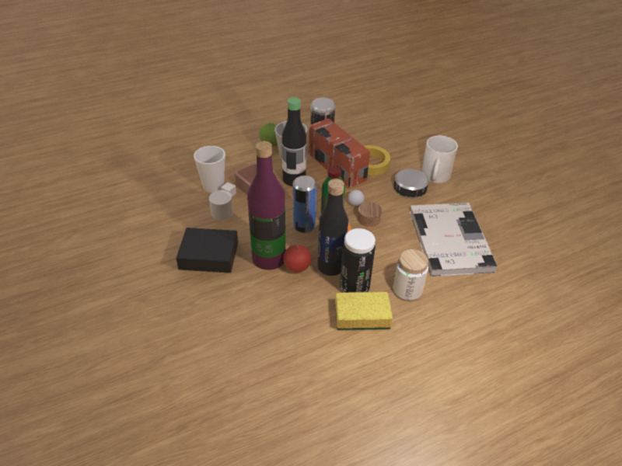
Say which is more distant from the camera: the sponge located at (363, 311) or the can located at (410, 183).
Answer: the can
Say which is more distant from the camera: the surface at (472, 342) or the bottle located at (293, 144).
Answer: the bottle located at (293, 144)
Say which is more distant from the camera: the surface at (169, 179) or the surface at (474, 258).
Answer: the surface at (169, 179)
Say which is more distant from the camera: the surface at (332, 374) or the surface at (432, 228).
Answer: the surface at (432, 228)
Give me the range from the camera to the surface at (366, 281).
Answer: 115.5 centimetres
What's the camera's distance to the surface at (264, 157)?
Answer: 105.7 centimetres
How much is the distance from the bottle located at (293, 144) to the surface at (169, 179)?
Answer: 34.6 centimetres
